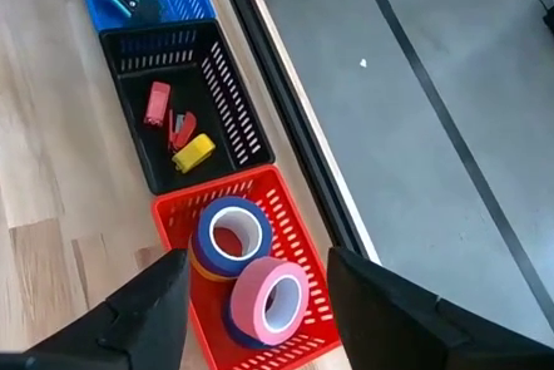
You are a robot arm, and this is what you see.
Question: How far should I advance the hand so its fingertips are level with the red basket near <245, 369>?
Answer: Approximately 14.9 centimeters

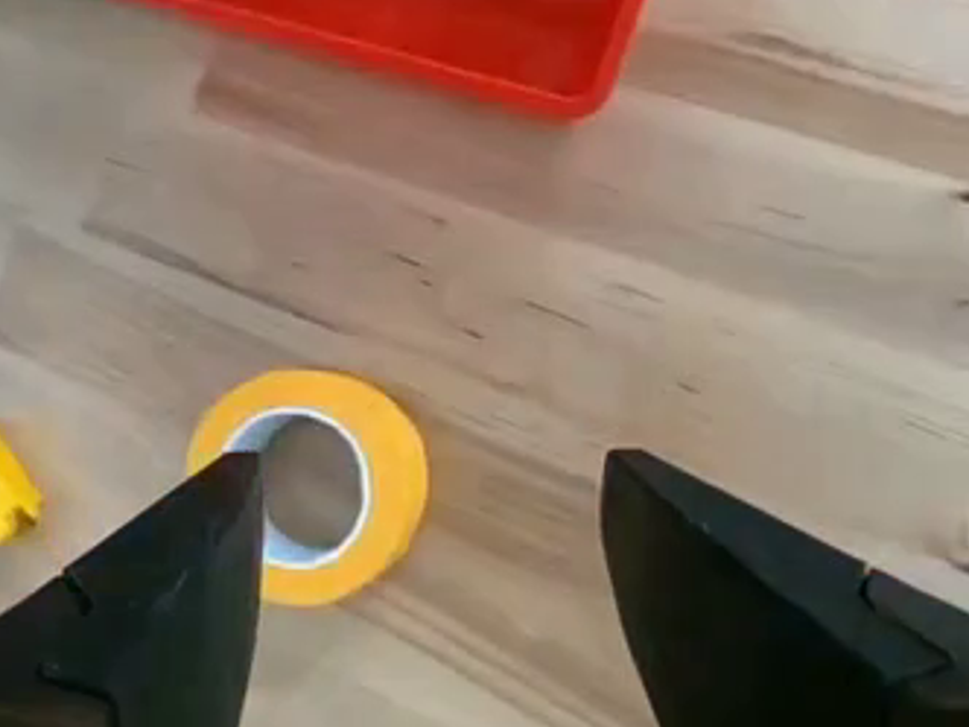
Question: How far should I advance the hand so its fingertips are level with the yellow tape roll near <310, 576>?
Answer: Approximately 10.7 centimeters

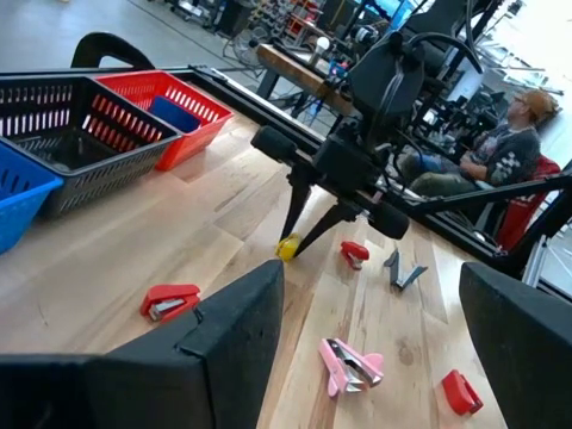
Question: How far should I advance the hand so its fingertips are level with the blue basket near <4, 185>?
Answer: Approximately 14.6 centimeters

